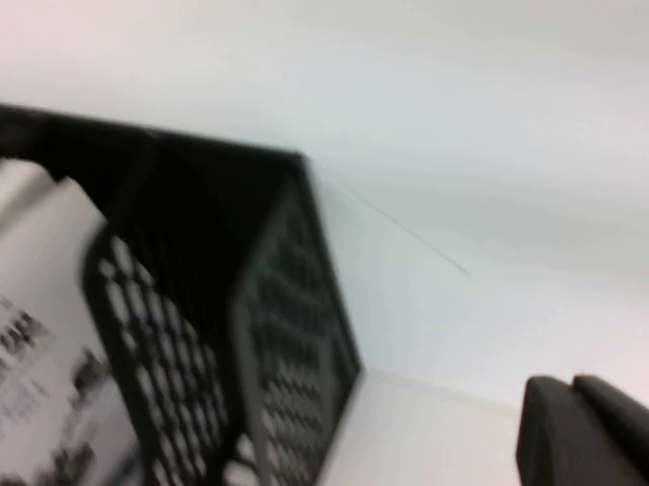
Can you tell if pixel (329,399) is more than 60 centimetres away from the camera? nope
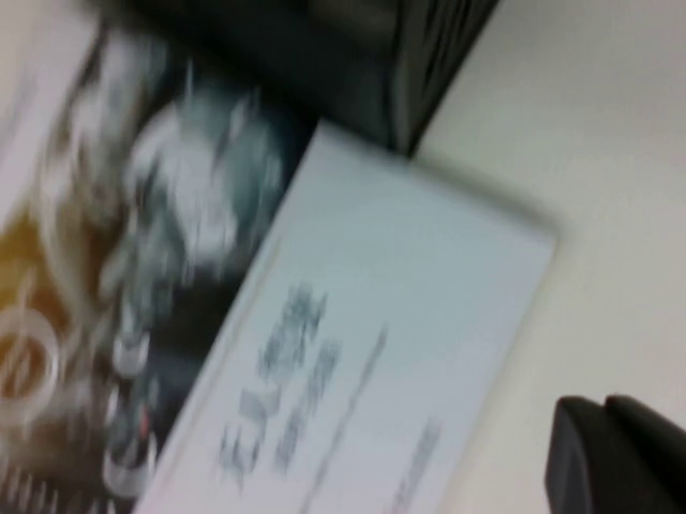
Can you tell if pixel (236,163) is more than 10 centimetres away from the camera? yep
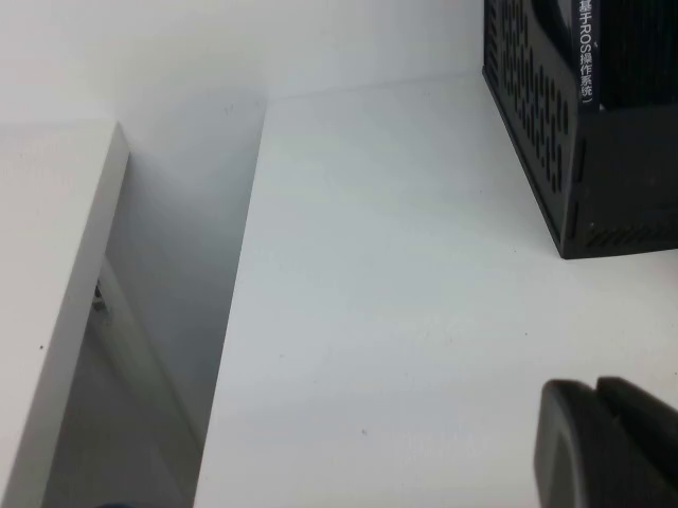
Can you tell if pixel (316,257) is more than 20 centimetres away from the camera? yep
